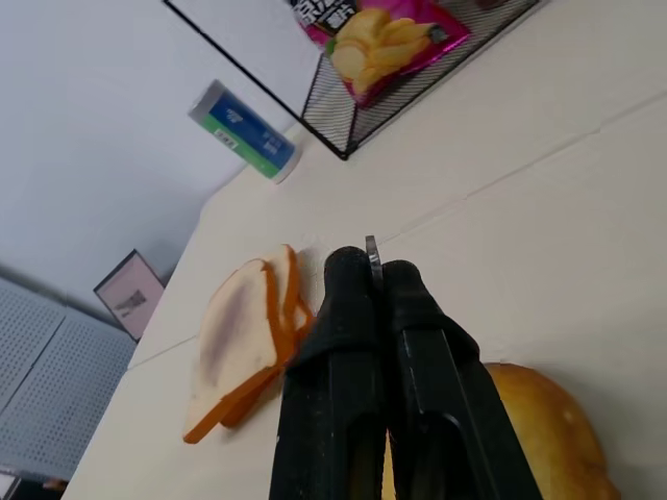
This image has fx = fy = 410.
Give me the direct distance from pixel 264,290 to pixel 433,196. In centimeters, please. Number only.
14.7
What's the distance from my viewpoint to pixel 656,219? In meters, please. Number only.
0.162
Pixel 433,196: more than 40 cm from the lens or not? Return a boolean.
False
